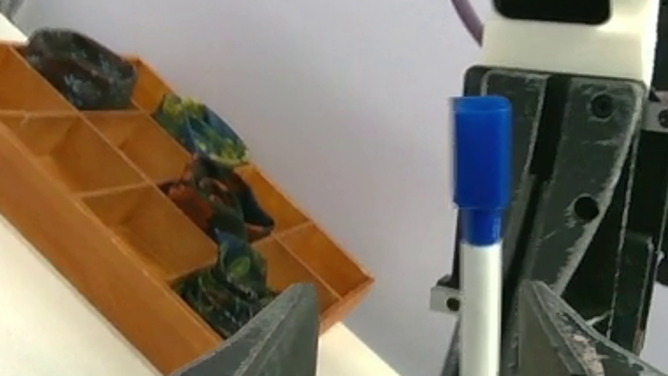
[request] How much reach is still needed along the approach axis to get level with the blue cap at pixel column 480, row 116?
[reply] 1.5 in.
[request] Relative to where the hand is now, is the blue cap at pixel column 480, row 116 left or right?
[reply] right
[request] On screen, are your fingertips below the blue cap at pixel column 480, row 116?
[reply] Yes.
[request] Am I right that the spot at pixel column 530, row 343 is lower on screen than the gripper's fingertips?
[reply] Yes.
